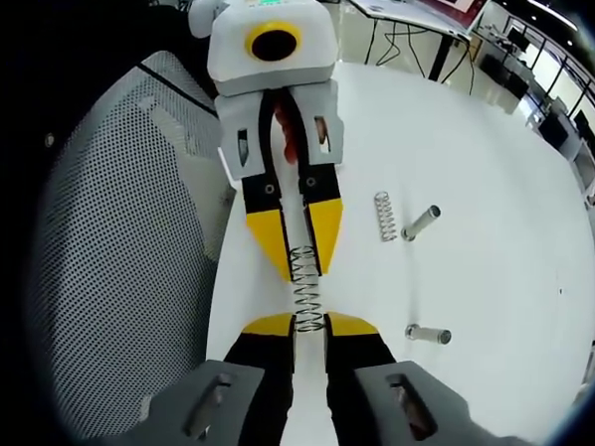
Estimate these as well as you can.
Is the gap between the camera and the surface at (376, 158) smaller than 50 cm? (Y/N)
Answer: Y
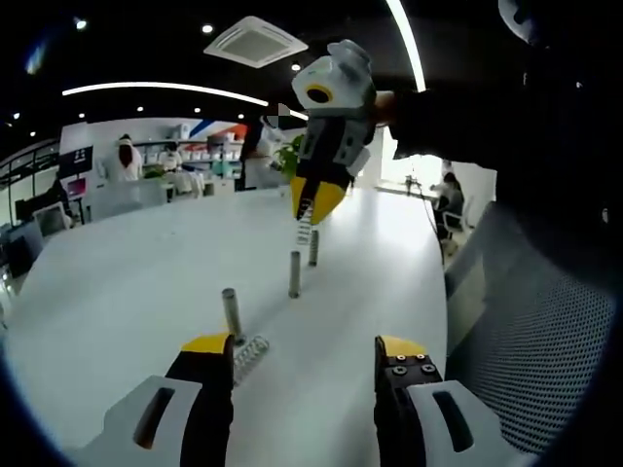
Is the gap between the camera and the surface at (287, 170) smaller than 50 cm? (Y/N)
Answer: N
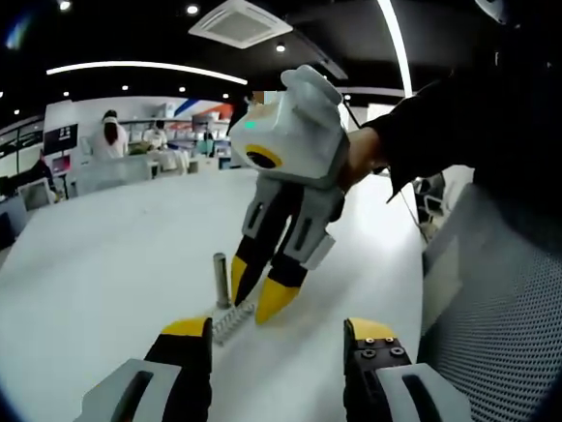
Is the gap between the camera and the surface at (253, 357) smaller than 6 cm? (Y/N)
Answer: N
